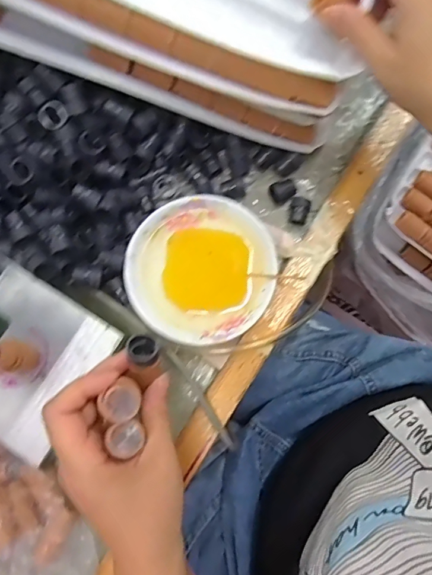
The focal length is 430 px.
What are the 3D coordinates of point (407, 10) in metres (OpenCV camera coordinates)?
(0.126, -0.182, 0.284)

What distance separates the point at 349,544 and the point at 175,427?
18.9cm

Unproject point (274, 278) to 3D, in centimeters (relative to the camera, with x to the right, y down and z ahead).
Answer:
(5.2, -0.8, 38.3)

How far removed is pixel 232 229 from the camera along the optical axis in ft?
1.32

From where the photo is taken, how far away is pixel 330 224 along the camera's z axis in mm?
400

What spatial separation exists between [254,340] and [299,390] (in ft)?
0.38

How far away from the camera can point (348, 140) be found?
1.426ft

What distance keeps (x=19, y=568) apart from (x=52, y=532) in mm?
52

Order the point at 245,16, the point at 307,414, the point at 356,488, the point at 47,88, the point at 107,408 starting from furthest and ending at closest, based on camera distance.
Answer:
the point at 307,414, the point at 47,88, the point at 245,16, the point at 356,488, the point at 107,408

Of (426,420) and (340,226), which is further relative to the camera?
(340,226)

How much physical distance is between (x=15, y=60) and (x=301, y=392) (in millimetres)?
410

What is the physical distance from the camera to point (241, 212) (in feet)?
1.30

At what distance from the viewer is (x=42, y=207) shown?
0.38 meters

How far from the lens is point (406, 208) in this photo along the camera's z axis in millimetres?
553

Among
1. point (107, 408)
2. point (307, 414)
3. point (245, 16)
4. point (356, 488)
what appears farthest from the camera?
point (307, 414)

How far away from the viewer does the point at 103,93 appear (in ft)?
1.23

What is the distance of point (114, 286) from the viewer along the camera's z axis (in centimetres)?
39.6

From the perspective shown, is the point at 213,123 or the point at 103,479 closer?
the point at 103,479

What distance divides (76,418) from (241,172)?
277mm

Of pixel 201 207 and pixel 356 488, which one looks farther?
pixel 201 207

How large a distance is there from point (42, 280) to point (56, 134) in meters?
0.12

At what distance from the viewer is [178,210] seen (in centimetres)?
40.7

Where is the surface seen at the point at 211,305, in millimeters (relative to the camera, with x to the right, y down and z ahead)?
(-4, 16, 393)
